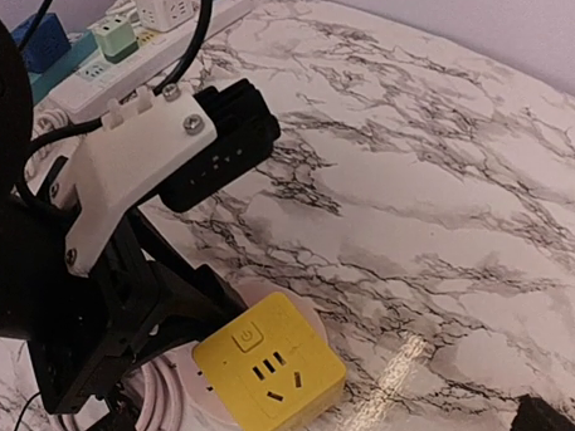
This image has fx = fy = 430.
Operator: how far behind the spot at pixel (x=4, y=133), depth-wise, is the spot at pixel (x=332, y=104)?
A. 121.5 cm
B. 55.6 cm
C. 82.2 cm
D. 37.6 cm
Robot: D
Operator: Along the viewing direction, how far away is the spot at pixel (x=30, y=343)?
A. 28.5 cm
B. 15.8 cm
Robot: B
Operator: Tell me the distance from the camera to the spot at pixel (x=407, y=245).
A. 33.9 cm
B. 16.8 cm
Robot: A
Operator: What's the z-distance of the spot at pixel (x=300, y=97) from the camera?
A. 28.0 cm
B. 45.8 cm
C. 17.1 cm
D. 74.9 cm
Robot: B
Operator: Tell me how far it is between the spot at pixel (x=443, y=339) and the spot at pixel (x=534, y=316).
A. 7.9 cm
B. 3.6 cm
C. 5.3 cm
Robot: A
